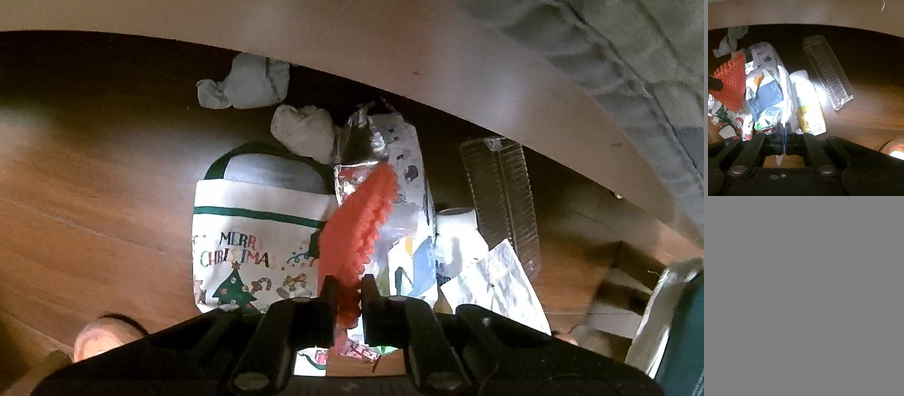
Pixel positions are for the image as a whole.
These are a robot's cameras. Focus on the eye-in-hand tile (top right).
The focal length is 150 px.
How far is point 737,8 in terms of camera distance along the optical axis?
0.129 meters

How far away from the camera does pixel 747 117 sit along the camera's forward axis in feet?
1.036

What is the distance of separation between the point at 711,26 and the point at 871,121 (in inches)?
14.32

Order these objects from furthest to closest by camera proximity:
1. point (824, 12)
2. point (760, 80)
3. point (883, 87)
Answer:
point (883, 87) > point (760, 80) > point (824, 12)

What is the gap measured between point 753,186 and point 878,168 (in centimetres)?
5.4

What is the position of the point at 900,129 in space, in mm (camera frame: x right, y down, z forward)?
(237, 79, 314)

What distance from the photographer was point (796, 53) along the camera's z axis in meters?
0.340

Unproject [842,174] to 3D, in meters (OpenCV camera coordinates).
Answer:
(0.016, 0.032, 0.057)

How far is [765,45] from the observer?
0.305 m

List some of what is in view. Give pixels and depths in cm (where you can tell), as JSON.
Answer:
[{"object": "bottle", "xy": [809, 103], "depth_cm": 28.7}, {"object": "thin white wrapper", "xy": [786, 91]}]

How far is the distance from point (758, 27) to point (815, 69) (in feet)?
0.633

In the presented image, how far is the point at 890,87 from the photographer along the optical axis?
1.060ft

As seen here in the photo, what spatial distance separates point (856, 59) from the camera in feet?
1.090

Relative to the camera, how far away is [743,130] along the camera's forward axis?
31.0 cm

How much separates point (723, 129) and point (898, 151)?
1.313 ft

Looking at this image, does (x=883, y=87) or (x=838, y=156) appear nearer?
(x=838, y=156)

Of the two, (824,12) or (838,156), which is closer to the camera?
(838,156)

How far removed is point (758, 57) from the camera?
29.3 centimetres
